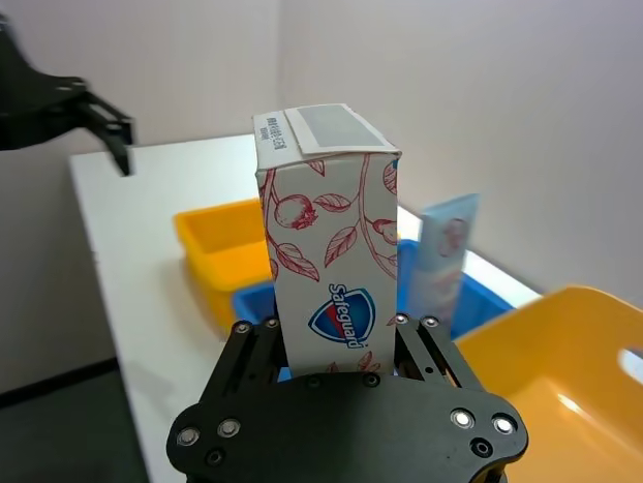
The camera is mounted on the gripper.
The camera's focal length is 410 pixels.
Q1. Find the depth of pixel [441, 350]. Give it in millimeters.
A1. Pixel [441, 350] sits about 142 mm away.

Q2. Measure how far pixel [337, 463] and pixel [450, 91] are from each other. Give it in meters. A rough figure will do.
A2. About 0.58 m, straight-line.

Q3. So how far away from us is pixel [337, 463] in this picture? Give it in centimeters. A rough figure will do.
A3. 9 cm.

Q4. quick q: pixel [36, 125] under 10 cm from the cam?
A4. No

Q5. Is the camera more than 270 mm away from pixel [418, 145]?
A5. Yes

